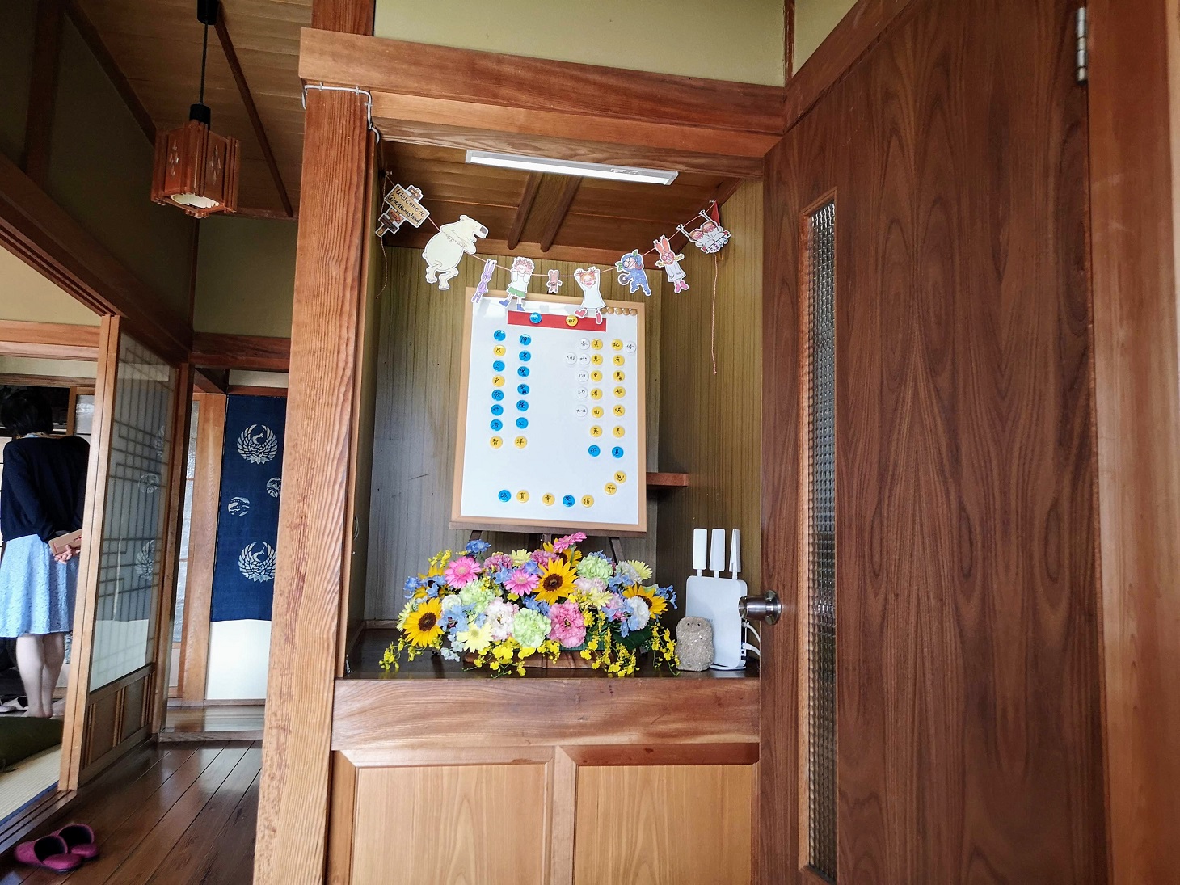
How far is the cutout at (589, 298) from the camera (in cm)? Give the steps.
Edges: (595, 266), (596, 324)
Real span across the line of sight ≈ 13.8 cm
Span in pixels = √((596 − 595)² + (324 − 266)²) = 58 px
Focal length ≈ 920 px
Depth = focal length × real span ÷ span in pixels = 920 × 13.8 ÷ 58 = 218.9 cm
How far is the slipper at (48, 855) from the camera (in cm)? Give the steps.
Edges: (17, 845), (81, 862)
Real span across the line of sight ≈ 18.9 cm
Span in pixels = √((81 − 17)² + (862 − 845)²) = 66 px
Depth = focal length × real span ÷ span in pixels = 920 × 18.9 ÷ 66 = 263.5 cm
